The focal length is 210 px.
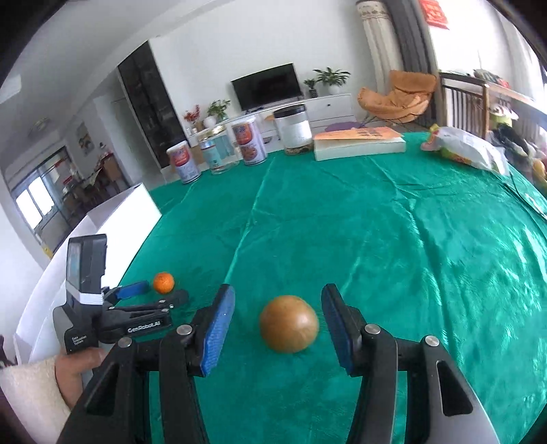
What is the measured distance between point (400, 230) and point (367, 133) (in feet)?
0.976

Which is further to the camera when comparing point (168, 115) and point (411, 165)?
point (168, 115)

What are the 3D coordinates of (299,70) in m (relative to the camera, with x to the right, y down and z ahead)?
(0.313, -2.213, 2.177)

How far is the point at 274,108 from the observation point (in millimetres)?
2403

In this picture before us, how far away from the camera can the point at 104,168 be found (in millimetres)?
2910

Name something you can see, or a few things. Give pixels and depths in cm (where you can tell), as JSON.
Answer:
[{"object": "plastic bag", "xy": [468, 150]}, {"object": "tangerine", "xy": [163, 282], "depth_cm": 24.2}, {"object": "brown round fruit", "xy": [289, 323], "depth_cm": 13.6}]

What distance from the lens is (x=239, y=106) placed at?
2584 mm

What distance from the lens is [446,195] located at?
22.8 centimetres

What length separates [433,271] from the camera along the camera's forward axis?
0.162m

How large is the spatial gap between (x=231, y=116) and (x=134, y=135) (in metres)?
2.144

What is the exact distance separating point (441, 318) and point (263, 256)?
0.672ft

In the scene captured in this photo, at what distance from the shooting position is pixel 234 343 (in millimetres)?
174

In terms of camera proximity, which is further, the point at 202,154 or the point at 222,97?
the point at 222,97

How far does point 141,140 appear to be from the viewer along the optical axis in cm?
315.0

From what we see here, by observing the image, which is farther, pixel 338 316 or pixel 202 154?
pixel 202 154

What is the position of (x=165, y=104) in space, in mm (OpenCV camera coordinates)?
(-1756, -2057, 2512)

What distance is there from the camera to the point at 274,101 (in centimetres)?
250.0

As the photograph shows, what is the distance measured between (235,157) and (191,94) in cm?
292.6
